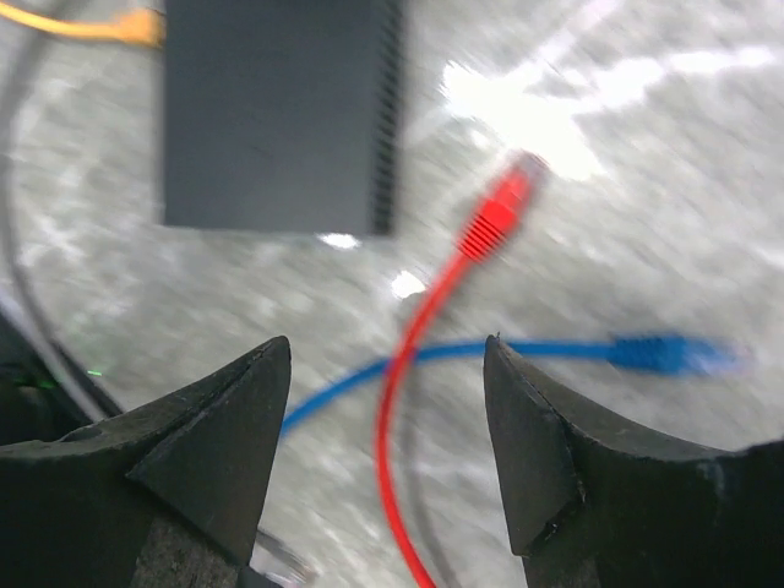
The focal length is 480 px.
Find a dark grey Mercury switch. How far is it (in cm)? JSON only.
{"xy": [282, 101], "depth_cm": 18.3}
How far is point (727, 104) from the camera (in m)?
0.16
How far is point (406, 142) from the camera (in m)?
0.19
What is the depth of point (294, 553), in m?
0.23
